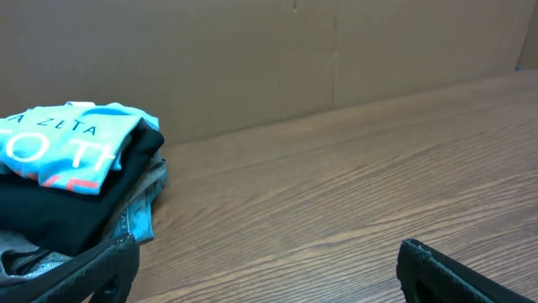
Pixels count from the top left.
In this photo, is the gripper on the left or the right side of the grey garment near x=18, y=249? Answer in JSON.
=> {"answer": "right"}
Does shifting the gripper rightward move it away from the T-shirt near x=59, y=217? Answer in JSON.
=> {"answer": true}
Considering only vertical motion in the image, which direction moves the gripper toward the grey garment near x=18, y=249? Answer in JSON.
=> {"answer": "down"}
